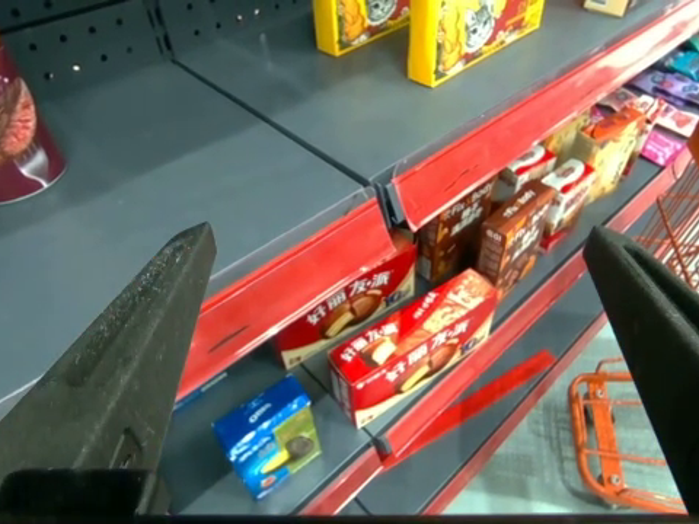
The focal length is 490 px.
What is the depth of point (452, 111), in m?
0.361
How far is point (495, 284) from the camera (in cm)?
67.5
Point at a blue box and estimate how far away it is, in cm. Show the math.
Position in the image: (267, 434)
Endpoints: (232, 463), (311, 413)
Apparent size = sqrt((311 - 232)^2 + (463 - 413)^2) = 93 px
Actual size ≈ 9.1 cm
Distance from the camera = focal length * actual size / apparent size = 490 * 9.1 / 93 = 47.9 cm
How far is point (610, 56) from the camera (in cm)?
43.8
